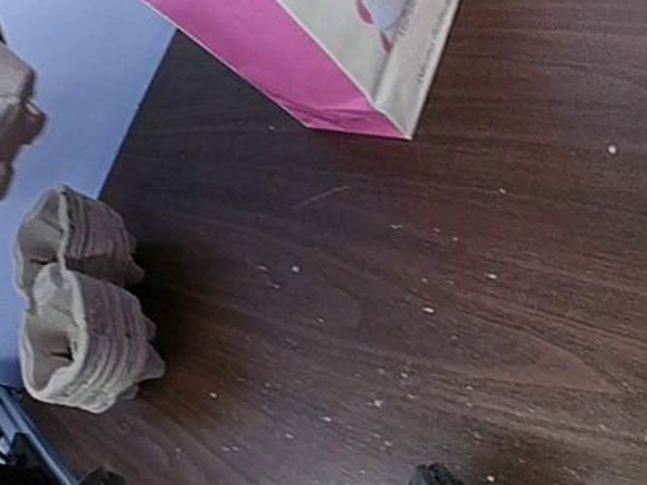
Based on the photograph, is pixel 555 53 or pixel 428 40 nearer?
pixel 555 53

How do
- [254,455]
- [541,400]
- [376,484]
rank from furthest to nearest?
[254,455]
[376,484]
[541,400]

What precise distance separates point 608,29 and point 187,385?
442 mm

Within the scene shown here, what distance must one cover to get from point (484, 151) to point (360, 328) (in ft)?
0.495

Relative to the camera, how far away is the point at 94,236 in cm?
47.2

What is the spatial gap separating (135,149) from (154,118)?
0.047m

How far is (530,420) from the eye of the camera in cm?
28.7

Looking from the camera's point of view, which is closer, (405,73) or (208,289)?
(405,73)

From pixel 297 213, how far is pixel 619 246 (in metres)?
0.254

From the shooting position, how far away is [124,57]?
712mm

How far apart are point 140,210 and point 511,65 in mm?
423

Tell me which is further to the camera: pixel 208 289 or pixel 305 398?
pixel 208 289

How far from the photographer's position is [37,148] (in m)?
0.639

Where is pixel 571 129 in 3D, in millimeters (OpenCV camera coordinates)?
(168, -73, 331)

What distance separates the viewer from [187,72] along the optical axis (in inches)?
24.97

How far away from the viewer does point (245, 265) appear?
1.509 ft

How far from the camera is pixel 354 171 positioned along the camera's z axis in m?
0.427

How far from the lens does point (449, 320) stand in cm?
33.9

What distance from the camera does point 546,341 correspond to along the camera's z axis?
299 millimetres

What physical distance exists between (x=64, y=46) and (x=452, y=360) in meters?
0.631

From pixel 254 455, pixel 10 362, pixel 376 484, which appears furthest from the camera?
pixel 10 362

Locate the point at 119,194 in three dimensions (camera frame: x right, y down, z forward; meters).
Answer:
(-0.250, -0.058, 0.627)

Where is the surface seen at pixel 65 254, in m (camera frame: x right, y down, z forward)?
(-0.227, 0.013, 0.439)
